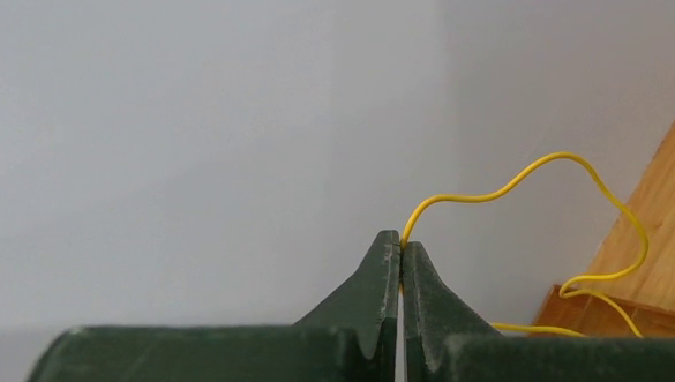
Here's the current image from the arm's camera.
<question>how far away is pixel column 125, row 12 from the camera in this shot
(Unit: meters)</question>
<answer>It's about 0.632 meters away.</answer>
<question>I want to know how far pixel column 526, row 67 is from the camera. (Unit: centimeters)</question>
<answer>Approximately 77.3 centimeters.</answer>
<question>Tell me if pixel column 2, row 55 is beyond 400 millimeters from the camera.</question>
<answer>yes</answer>
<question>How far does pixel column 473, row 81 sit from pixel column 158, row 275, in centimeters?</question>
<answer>Around 52.6 centimeters, point to point.</answer>
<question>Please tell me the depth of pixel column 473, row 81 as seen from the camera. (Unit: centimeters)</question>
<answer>Approximately 75.4 centimeters.</answer>
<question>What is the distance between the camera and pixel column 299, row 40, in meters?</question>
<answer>It's about 0.683 meters away.</answer>
